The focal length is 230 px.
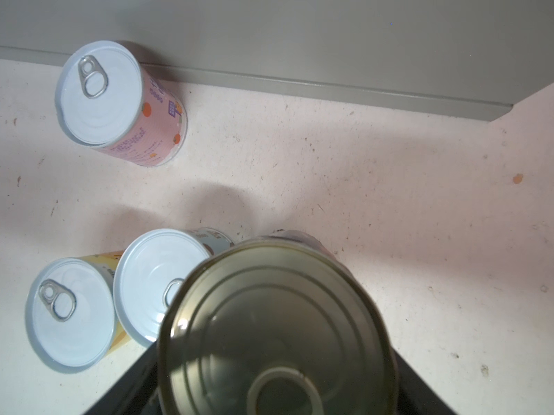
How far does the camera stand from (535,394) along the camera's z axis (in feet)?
0.57

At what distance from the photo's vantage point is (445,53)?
5.26 inches

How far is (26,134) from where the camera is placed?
0.810 feet

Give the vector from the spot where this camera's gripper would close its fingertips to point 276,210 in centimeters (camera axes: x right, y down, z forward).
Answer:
(0.3, -4.8, 11.1)

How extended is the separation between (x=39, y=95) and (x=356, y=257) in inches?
14.40

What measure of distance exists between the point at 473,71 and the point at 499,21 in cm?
3.6

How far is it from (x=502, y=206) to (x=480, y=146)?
46mm

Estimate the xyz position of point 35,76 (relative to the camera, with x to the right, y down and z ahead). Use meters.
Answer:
(-0.269, -0.137, 0.249)

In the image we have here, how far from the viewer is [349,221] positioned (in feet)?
0.65

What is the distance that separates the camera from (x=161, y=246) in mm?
154

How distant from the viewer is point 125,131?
0.16 meters

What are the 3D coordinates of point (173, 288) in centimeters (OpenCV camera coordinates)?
(-6.9, 5.0, 15.2)

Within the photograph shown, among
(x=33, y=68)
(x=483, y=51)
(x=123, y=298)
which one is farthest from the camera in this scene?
(x=33, y=68)

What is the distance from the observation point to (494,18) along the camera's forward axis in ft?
0.36

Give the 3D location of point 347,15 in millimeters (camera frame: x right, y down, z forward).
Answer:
(36, -93, 121)

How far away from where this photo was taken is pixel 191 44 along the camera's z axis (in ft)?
0.56

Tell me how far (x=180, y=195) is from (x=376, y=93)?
18.7 cm

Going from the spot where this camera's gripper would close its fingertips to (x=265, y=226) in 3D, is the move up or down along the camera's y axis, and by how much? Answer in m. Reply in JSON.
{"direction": "up", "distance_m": 0.034}

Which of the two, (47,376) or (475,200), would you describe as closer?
(475,200)

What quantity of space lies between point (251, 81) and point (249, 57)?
29mm

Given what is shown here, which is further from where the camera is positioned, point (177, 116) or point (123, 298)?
point (177, 116)

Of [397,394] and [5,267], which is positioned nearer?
[397,394]

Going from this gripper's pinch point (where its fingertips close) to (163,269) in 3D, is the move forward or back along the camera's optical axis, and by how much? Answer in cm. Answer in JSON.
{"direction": "forward", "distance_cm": 6.0}

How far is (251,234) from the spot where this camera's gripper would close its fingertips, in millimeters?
118

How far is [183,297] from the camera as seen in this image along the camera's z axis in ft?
0.26

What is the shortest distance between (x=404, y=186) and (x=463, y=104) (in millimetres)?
66

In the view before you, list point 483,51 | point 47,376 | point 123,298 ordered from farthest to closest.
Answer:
1. point 47,376
2. point 123,298
3. point 483,51
